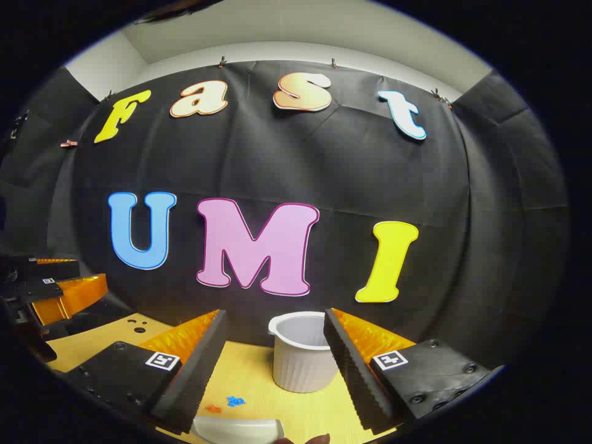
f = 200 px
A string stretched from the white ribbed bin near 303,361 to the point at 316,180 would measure 53 centimetres.
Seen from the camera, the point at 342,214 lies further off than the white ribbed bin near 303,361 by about 25 centimetres.
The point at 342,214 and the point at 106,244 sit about 90 centimetres from each other.
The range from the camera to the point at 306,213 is 55 centimetres.
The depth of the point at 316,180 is 57 centimetres.
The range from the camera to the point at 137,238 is 53 centimetres.
